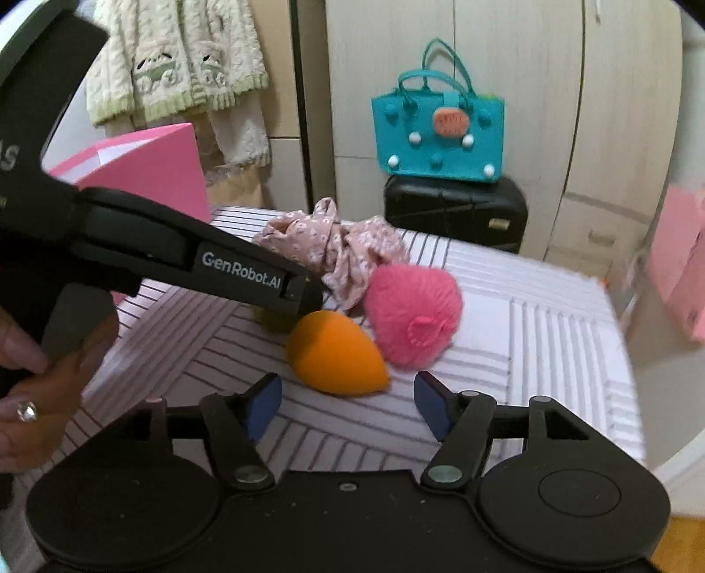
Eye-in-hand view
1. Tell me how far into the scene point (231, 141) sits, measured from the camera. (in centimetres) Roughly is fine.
I'd say 99 centimetres.
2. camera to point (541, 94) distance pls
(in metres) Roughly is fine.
The depth is 0.60 metres.
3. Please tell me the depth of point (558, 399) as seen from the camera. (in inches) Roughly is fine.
Roughly 6 inches.
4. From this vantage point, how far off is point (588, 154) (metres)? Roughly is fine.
Maybe 0.64 metres.
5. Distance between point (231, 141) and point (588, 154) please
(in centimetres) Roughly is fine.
approx 113 centimetres
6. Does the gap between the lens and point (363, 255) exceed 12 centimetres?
yes
